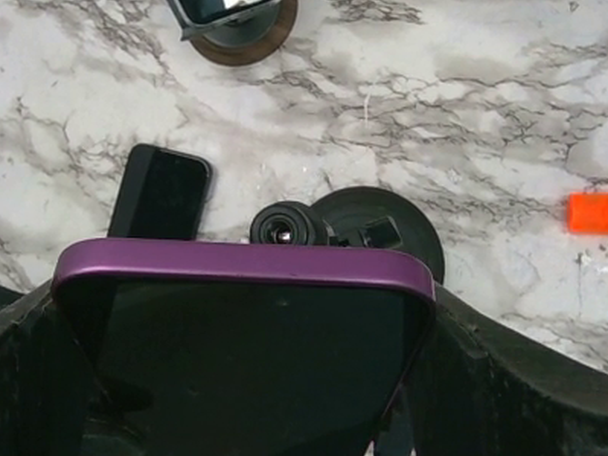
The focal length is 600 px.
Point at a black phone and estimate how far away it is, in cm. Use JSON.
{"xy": [165, 182], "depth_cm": 46.3}
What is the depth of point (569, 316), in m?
0.397
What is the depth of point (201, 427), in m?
0.159
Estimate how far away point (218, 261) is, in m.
0.103
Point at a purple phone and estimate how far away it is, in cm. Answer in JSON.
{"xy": [253, 362], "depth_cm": 12.8}
